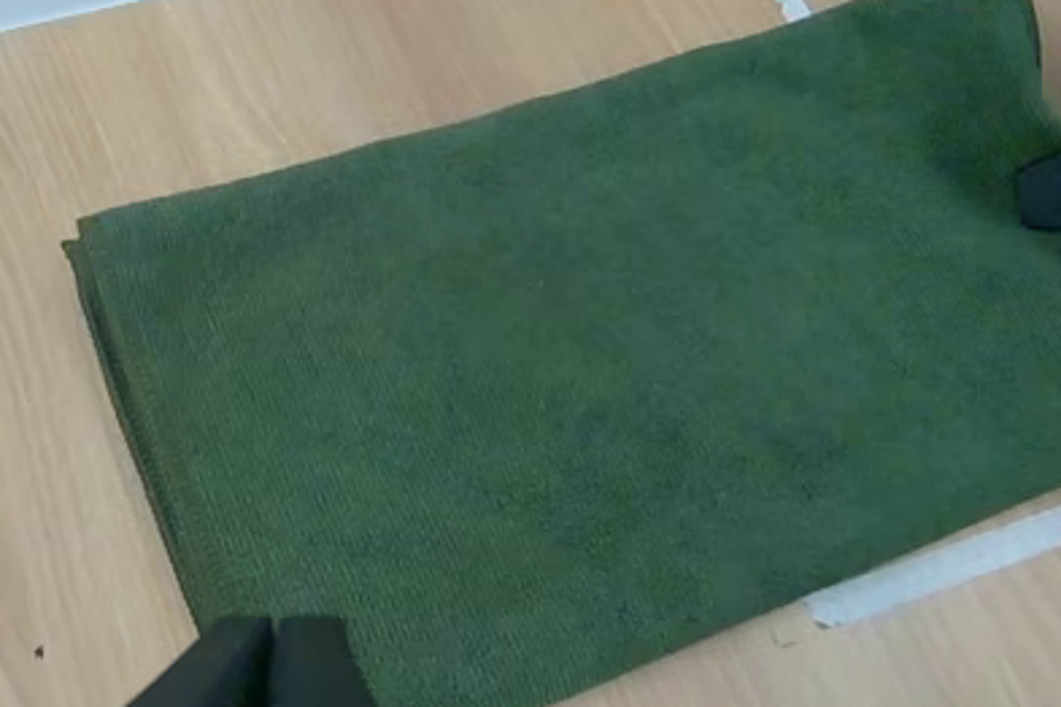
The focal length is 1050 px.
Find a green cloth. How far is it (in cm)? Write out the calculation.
Location: (549, 387)
Edge pixels: (160, 519), (1026, 230)
Span in the image = √((1026 - 160)² + (519 - 230)²) = 913 px
Physical span ≈ 31.3 cm
Distance from the camera = focal length × physical span / span in the image = 1050 × 31.3 / 913 = 36.0 cm
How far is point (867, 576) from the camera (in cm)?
32.4
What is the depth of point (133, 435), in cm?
32.9
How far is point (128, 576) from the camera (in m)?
0.312
